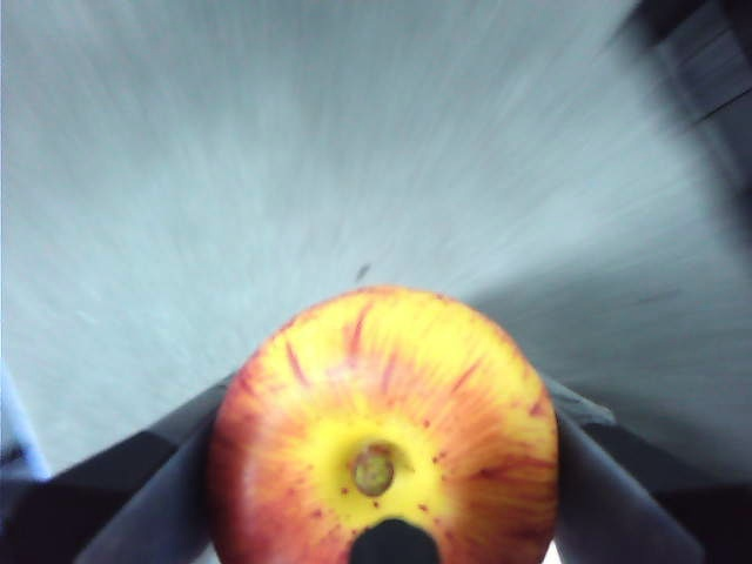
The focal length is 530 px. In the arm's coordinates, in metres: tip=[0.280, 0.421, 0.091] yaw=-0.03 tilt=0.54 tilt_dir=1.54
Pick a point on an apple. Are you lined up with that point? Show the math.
Apple: pixel (381, 428)
Spot straight below the gripper: (384, 382)
Gap right in the image ≈ -0.001 m
Gap up in the image ≈ -0.007 m
Image right, in the arm's axes = (cos(yaw), sin(yaw)) = (cos(-0.03), sin(-0.03)) = (1.000, -0.030)
Image up, in the arm's axes = (-sin(yaw), cos(yaw)) = (0.030, 1.000)
Move = gap right × image right + gap up × image up = -0.001 × (1.000, -0.030) + (-0.007) × (0.030, 1.000) = (-0.001, -0.007) m
New position = tip + move = (0.280, 0.421) + (-0.001, -0.007) = (0.279, 0.414) m
Length of the move = √((-0.001)² + (-0.007)²) = 0.007 m
Lined up (within 0.02 m)? 0.007 < 0.02, so yes
